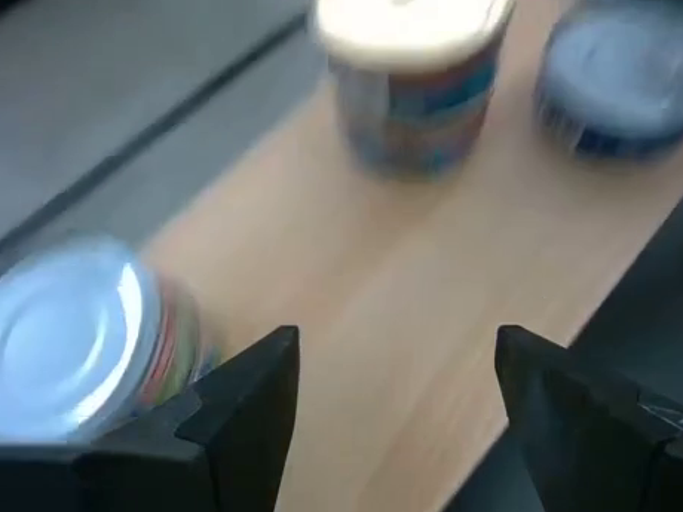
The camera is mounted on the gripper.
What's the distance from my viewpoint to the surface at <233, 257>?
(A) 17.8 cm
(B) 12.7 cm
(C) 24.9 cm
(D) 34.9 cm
(C) 24.9 cm
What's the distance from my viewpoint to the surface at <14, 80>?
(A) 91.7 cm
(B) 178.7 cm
(B) 178.7 cm
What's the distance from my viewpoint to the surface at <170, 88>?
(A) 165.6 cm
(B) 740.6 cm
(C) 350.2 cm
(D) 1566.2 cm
(A) 165.6 cm
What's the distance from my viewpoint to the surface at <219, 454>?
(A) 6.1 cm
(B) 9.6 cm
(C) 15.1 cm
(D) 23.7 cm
(A) 6.1 cm
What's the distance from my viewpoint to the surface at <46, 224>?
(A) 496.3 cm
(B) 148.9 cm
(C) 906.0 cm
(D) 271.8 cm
(B) 148.9 cm
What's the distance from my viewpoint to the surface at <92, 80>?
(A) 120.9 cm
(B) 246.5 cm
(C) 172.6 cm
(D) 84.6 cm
(C) 172.6 cm
